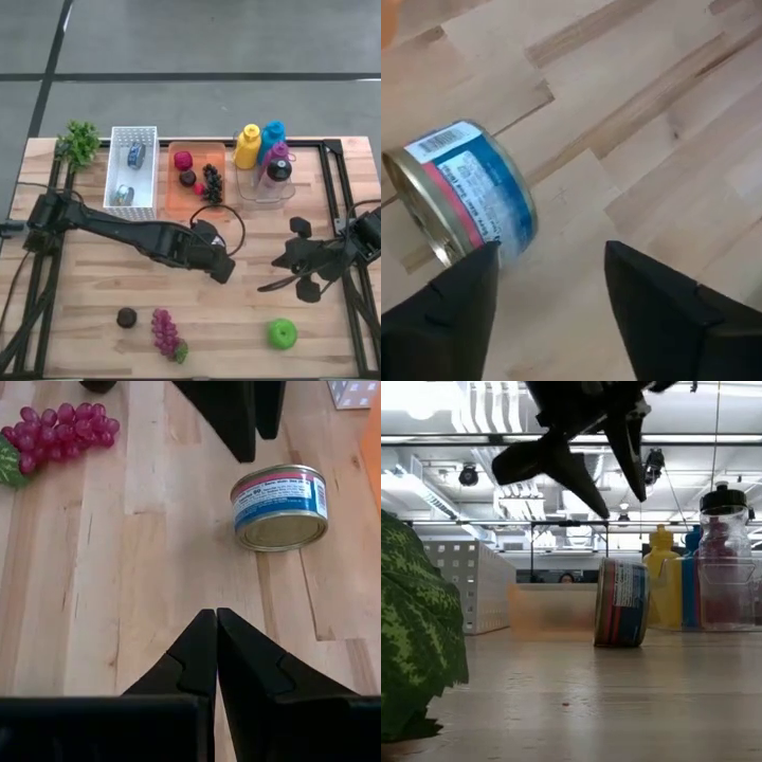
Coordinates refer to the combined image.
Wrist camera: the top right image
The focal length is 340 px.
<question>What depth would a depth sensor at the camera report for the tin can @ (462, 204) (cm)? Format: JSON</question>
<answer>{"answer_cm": 14.5}</answer>
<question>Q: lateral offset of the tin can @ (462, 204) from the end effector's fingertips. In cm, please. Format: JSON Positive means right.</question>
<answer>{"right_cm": -3.5}</answer>
